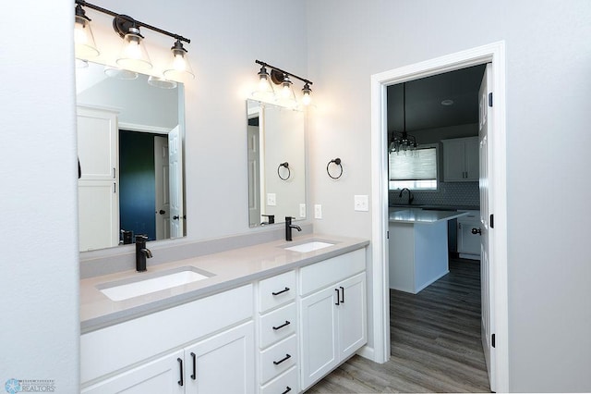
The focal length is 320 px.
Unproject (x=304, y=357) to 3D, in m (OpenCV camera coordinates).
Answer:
(0.05, 0.93, 1.86)

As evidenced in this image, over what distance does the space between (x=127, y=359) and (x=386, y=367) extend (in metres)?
1.82

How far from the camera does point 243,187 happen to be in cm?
223

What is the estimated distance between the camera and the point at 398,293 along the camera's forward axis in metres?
3.82

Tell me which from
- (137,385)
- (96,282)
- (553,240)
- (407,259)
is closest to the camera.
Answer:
(137,385)

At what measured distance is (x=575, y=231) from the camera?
166cm

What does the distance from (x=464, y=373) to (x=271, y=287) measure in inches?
61.7

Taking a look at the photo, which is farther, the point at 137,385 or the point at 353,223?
the point at 353,223

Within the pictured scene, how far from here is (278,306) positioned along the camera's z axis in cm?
170

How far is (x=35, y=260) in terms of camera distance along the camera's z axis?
80 cm

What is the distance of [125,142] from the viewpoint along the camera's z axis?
1.69m

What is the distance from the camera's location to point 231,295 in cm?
146

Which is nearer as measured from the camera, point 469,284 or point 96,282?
point 96,282

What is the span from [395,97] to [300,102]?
2.49 meters

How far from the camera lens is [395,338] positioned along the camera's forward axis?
2.70m

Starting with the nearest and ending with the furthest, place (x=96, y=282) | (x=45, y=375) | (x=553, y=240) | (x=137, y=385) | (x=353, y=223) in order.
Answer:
1. (x=45, y=375)
2. (x=137, y=385)
3. (x=96, y=282)
4. (x=553, y=240)
5. (x=353, y=223)

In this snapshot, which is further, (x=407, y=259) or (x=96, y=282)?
(x=407, y=259)

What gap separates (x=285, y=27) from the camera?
2.56 meters

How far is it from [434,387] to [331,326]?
75 cm

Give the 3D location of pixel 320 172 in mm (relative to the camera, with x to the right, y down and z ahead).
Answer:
(214, -206, 2689)

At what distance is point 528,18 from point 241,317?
219 cm

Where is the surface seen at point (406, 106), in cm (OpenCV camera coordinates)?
(183, -148, 525)

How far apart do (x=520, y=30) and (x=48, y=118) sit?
87.7 inches
